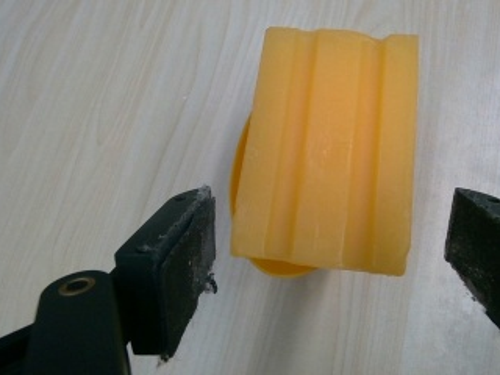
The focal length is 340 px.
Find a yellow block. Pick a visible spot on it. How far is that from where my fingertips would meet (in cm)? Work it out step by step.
Where the fingertips would meet: pixel (330, 210), depth ≈ 11.4 cm
Yellow block: pixel (325, 147), depth ≈ 14.2 cm
Forward = object depth − fingertip depth = 14.2 − 11.4 = 2.8 cm
Right of the fingertips ≈ 0.0 cm
Down from the fingertips ≈ -2.4 cm
Straight-line distance = √(forward² + right² + down²) = √(2.8² + 0.0² + (-2.4)²) = 3.7 cm
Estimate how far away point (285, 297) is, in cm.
21.1
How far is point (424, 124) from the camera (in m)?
0.232
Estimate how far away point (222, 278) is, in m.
0.217
